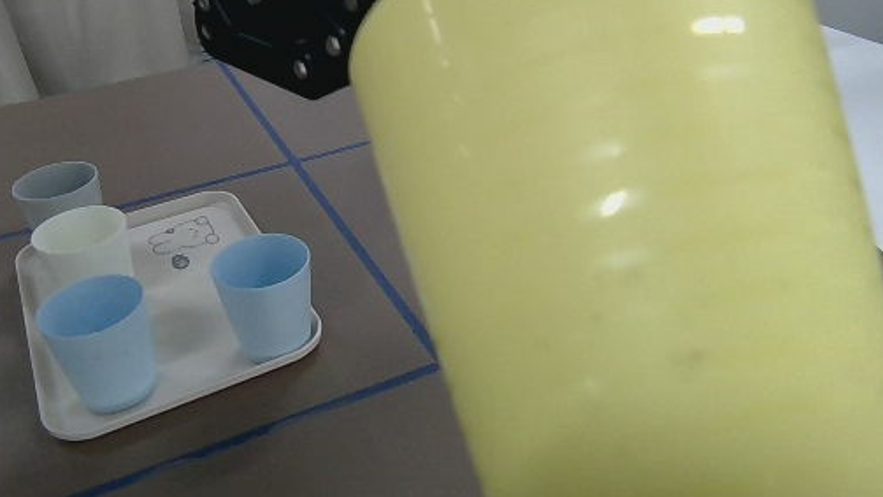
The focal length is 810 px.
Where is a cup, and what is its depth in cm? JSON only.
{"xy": [655, 237], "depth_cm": 12.4}
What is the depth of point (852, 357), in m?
0.12
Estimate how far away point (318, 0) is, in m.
0.22
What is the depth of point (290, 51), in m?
0.24
